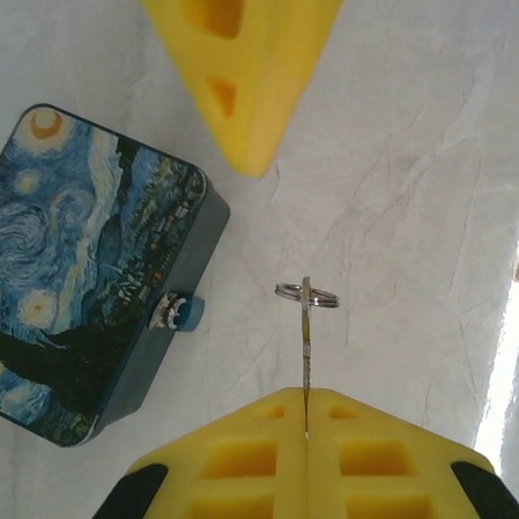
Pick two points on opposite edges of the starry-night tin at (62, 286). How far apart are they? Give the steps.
Real size ≈ 17.2 cm
Edges: (2, 415), (132, 140)
Apparent size = √((132 − 2)² + (415 − 140)²) = 304 px
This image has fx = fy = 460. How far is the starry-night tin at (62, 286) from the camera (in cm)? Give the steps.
Depth = focal length × real size ÷ apparent size = 460 × 17.2 ÷ 304 = 26.0 cm
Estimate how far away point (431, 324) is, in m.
0.317
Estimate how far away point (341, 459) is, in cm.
6.8
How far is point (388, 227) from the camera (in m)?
0.330
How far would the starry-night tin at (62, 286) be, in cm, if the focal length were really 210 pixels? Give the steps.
Depth = focal length × real size ÷ apparent size = 210 × 17.2 ÷ 304 = 11.9 cm
